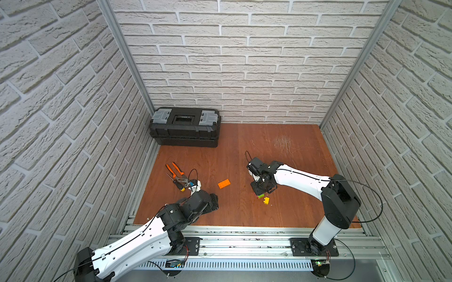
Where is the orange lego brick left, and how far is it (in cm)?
(226, 182), 94.3 cm
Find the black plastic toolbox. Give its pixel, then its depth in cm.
(186, 126), 98.4 cm
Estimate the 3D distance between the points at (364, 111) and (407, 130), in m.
0.25
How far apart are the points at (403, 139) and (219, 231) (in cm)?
87.0
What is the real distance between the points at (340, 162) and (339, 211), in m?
0.73
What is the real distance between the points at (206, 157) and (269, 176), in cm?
52.6
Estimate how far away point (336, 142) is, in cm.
111.1
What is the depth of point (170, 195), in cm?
91.2
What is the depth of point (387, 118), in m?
0.74
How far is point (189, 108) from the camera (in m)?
1.16
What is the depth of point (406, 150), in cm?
65.8
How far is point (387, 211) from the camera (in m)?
0.74
